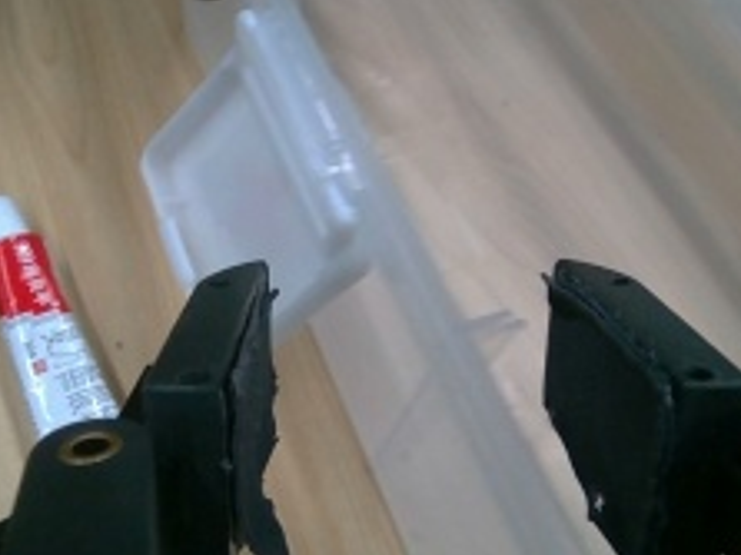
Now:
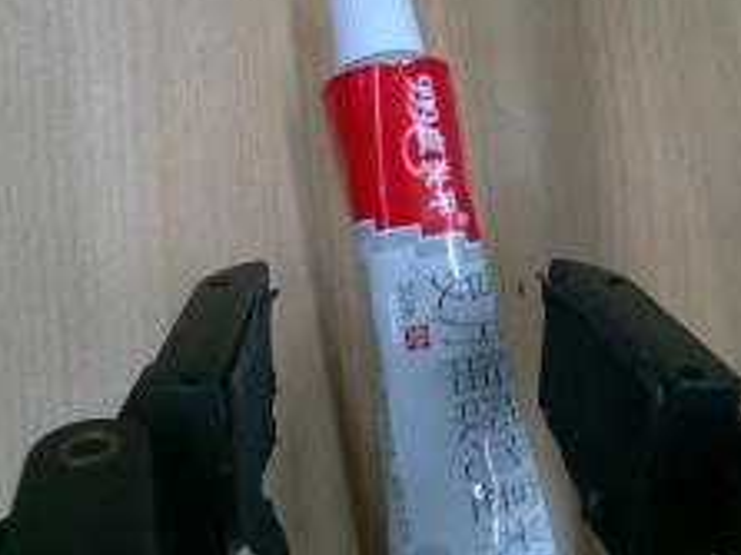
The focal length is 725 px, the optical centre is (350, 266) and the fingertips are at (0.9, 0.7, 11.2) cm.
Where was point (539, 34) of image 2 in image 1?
[109, 218]
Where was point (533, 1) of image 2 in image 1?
[103, 203]
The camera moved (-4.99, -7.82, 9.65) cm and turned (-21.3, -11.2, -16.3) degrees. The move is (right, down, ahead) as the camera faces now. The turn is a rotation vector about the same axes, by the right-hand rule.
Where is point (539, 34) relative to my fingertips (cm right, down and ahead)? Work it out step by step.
Match in image 1: (109, 218)
Lens distortion: small
With the camera's turn undone = (109, 218) rotated by (21.3, 11.2, 16.3) degrees = (305, -115)
Parallax in x = 305 - 539 = -234 px
Pixels from centre = 305 - 350 = -45 px
Depth = (focal length · move right - pixels from centre · move ahead) / parallax = (725 · (-4.99) - (-45) · 9.65) / (-234) = (-3617.75 - (-434.25)) / (-234) = -3183.5 / (-234) = 13.6 cm
Right of the camera = (x - centre x) · depth / focal length = (539 - 350) · 13.6 / 725 = 3.5 cm
Down from the camera = (y - centre y) · depth / focal length = (34 - 266) · 13.6 / 725 = -4.4 cm
Offset = (right, down, depth) - fingertips = (3.5, -4.4, 13.6) - (0.9, 0.7, 11.2) = (2.6, -5.1, 2.4) cm
Between the fingers? no
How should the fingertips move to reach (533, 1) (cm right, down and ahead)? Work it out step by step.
Match in image 1: (103, 203)
Lens distortion: small
With the camera's turn undone = (103, 203) rotated by (21.3, 11.2, 16.3) degrees = (302, -134)
Parallax in x = 302 - 533 = -231 px
Pixels from centre = 302 - 350 = -48 px
Depth = (focal length · move right - pixels from centre · move ahead) / parallax = (725 · (-4.99) - (-48) · 9.65) / (-231) = (-3617.75 - (-463.2)) / (-231) = -3154.55 / (-231) = 13.7 cm
Right of the camera = (x - centre x) · depth / focal length = (533 - 350) · 13.7 / 725 = 3.5 cm
Down from the camera = (y - centre y) · depth / focal length = (1 - 266) · 13.7 / 725 = -5.0 cm
Offset = (right, down, depth) - fingertips = (3.5, -5.0, 13.7) - (0.9, 0.7, 11.2) = (2.6, -5.7, 2.5) cm
Between the fingers? no
